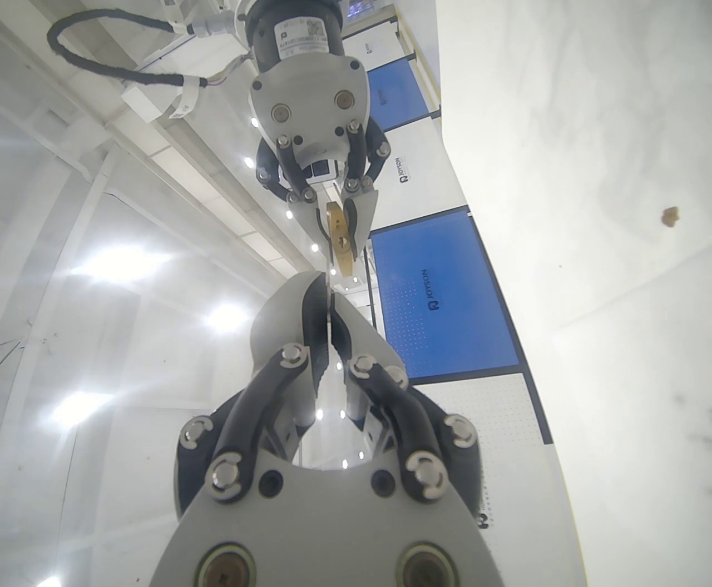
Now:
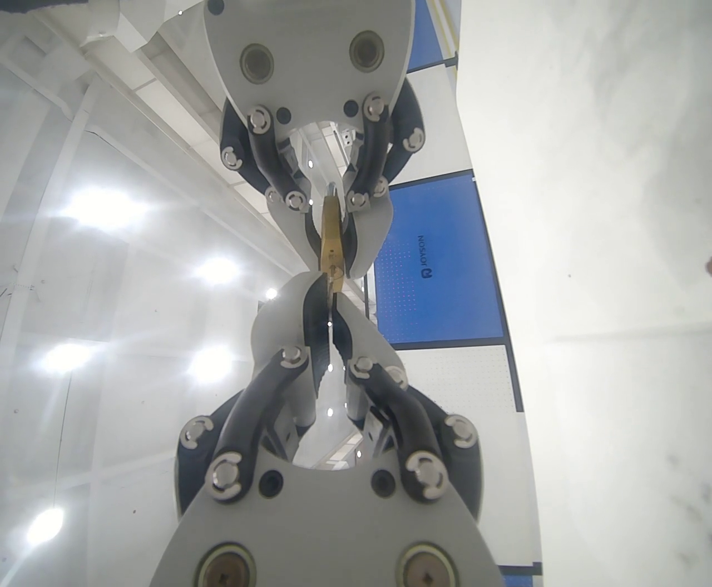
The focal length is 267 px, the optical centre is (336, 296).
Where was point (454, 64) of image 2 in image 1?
[438, 115]
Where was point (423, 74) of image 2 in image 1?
[411, 126]
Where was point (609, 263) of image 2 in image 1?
[589, 243]
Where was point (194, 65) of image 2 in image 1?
[205, 134]
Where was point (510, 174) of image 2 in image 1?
[496, 192]
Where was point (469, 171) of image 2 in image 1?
[464, 207]
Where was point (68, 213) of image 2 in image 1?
[84, 269]
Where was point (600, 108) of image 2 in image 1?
[557, 121]
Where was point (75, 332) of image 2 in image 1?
[84, 385]
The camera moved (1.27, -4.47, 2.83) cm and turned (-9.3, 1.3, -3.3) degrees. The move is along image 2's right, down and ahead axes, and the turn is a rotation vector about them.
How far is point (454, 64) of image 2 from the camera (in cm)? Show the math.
Match in image 1: (438, 115)
Lens distortion: too large to triangulate
Depth ≈ 263.3 cm
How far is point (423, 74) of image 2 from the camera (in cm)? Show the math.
Match in image 1: (411, 126)
Lens distortion: too large to triangulate
Depth ≈ 270.5 cm
